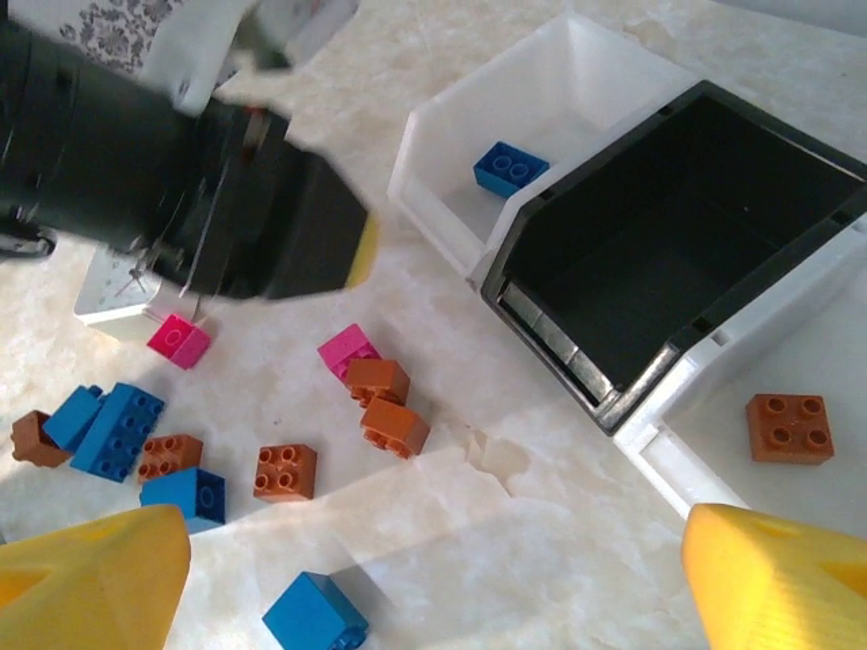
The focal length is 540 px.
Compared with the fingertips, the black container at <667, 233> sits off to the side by 6.2 inches right.
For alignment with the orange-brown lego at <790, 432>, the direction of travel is right.
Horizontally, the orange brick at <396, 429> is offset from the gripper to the left.
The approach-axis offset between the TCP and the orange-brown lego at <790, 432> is 5.7 inches.
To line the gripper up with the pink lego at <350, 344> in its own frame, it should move 2.1 inches left and 3.4 inches down.
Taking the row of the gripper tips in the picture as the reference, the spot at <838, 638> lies below it.
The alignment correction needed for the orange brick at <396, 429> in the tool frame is 0.9 inches left and 4.5 inches down.
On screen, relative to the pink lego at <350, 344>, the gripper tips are lower.
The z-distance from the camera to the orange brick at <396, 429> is 12.2 inches.
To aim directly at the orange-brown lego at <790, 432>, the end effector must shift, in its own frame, down.
